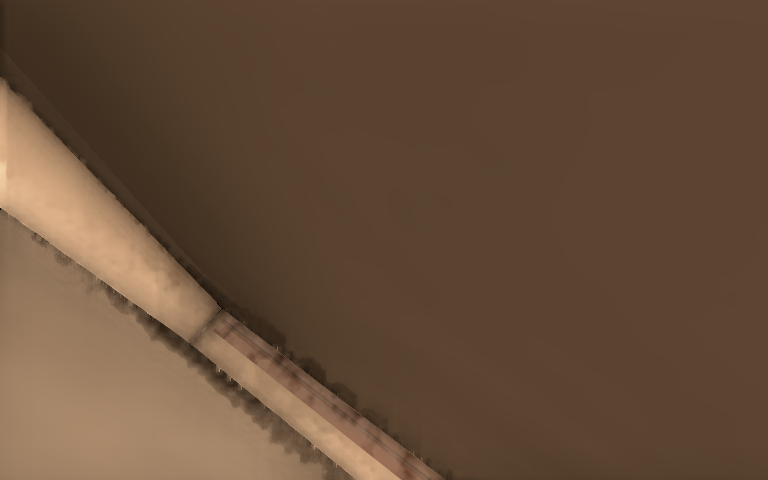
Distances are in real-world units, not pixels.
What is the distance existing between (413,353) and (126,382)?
0.566ft

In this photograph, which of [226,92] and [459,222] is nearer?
[459,222]

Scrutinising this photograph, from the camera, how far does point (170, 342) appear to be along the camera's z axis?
1.912 ft

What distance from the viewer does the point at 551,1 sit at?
0.075 m

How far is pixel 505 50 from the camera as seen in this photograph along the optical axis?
0.087m

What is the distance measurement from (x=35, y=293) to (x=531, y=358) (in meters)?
0.215

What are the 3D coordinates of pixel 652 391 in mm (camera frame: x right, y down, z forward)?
(86, 48, 151)

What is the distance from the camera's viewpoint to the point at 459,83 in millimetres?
100

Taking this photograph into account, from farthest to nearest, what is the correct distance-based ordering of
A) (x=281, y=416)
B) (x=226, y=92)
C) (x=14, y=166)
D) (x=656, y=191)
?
(x=281, y=416)
(x=14, y=166)
(x=226, y=92)
(x=656, y=191)

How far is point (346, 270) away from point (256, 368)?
833 millimetres

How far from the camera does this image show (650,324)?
0.124 m

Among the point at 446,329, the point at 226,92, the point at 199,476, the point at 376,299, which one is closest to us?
the point at 199,476

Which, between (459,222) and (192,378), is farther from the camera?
(192,378)

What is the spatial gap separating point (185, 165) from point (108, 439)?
21.7cm

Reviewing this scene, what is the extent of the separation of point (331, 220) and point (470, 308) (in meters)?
0.071

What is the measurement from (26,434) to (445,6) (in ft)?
0.345

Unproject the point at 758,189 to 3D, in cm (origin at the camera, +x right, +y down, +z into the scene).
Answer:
(6.1, -0.8, 7.8)

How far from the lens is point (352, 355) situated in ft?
1.509

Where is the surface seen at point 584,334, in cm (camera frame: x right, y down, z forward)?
(6.3, 3.0, 15.0)

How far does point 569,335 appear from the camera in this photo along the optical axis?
0.156 meters

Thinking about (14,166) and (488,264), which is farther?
(14,166)

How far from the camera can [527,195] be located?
0.377 ft

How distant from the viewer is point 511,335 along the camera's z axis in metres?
0.186
